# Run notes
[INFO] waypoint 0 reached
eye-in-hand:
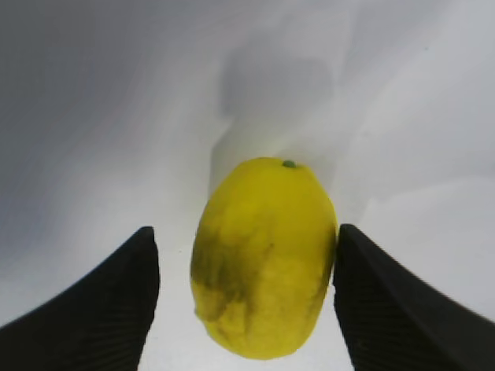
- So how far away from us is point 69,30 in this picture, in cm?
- 13.8 centimetres
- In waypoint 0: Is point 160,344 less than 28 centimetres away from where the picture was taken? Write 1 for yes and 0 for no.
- 1
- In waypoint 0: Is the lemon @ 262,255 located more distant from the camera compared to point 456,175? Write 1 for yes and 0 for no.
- 0
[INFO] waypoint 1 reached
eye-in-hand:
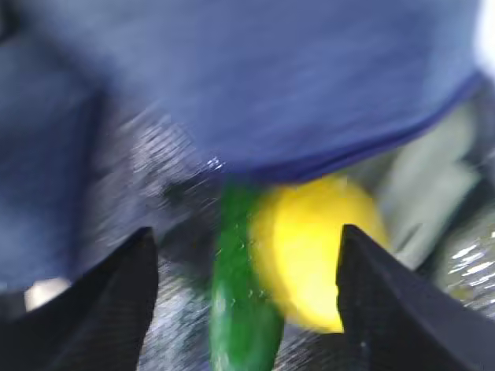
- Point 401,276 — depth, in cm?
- 8.9 centimetres
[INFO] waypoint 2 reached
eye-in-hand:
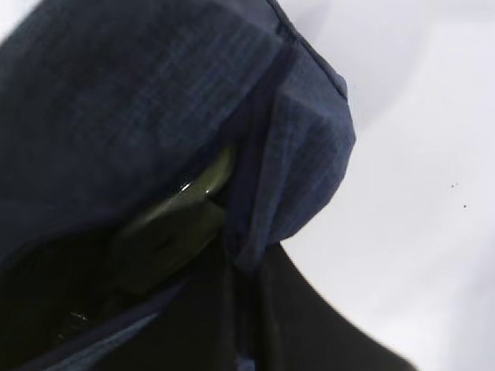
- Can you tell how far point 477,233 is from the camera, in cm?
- 31.8 centimetres
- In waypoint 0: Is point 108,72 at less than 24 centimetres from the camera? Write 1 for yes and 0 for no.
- 1
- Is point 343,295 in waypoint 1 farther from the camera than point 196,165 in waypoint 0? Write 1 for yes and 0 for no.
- 0
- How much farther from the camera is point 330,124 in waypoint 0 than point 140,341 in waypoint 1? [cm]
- 4.0 centimetres
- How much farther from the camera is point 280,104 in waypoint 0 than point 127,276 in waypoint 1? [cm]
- 5.1 centimetres
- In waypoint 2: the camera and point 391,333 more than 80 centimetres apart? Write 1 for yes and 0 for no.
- 0
